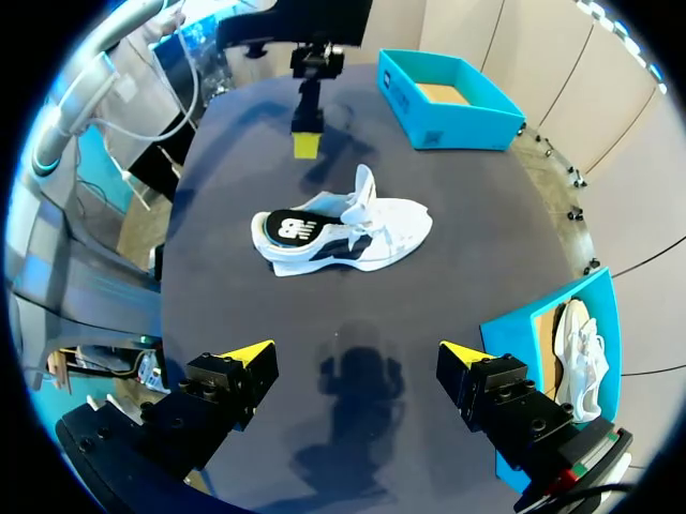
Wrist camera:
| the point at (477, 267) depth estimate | 38.7 centimetres. |
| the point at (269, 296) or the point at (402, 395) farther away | The point at (269, 296). |
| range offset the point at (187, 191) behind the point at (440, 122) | 6.0 centimetres. |
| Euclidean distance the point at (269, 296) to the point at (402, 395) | 28.3 centimetres. |
